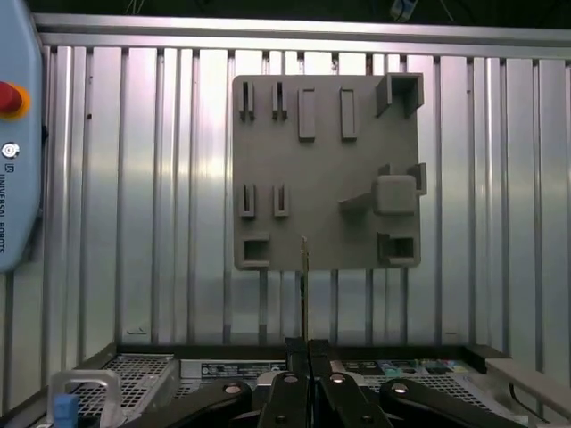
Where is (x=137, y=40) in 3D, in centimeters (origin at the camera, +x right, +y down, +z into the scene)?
(-16.6, -20.3, 39.7)

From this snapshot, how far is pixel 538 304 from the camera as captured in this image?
1.318 ft

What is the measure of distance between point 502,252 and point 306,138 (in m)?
0.261

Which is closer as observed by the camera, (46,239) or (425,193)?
(425,193)

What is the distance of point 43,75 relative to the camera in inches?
15.45

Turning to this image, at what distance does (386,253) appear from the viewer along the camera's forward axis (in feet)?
1.247

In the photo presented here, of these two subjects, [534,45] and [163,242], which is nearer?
[163,242]

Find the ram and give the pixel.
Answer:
(303, 277)

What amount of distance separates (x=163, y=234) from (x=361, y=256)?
8.69 inches

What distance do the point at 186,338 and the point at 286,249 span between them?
0.485 ft

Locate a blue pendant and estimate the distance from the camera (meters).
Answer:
(18, 134), 0.356 meters

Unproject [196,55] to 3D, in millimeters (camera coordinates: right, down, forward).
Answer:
(-100, -188, 404)

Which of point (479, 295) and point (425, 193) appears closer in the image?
point (425, 193)

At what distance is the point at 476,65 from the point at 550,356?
34.6cm

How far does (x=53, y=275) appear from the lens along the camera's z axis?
15.20 inches

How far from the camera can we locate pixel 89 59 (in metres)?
0.401

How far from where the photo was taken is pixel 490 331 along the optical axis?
39.9 centimetres

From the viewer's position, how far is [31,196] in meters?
0.355

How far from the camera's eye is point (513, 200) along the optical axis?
40.6 cm
